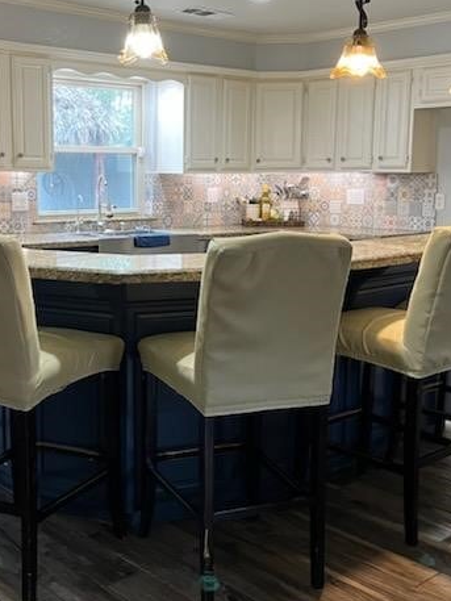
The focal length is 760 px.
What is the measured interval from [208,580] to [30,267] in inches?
46.6

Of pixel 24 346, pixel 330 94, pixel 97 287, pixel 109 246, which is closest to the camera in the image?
pixel 24 346

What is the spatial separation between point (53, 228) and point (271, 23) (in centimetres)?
233

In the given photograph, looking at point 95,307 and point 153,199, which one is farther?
point 153,199

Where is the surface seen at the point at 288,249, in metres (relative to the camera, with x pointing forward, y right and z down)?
(2.18, 0.18, -0.15)

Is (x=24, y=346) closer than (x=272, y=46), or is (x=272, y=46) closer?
(x=24, y=346)

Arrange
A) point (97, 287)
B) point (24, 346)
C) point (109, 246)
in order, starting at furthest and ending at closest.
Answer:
1. point (109, 246)
2. point (97, 287)
3. point (24, 346)

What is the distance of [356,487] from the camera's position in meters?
3.35

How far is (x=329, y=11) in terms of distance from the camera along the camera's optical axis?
18.2 ft

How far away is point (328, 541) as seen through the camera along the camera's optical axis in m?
2.84

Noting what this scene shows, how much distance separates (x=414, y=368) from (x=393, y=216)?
12.4 feet

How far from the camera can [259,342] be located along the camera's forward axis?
7.41 feet

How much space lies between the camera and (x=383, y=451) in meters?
3.66

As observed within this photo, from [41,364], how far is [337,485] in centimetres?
159

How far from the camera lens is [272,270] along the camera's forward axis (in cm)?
218

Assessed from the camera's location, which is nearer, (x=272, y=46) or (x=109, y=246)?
(x=109, y=246)

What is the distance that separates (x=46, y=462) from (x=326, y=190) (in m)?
4.41

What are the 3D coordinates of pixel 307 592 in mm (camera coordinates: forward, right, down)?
(2484, 265, 954)

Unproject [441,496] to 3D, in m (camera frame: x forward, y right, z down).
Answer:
(3.29, 0.92, 0.84)

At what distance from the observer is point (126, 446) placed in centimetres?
281

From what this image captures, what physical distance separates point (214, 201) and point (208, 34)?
139 centimetres

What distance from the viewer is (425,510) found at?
3139mm

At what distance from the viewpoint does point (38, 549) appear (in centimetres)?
271
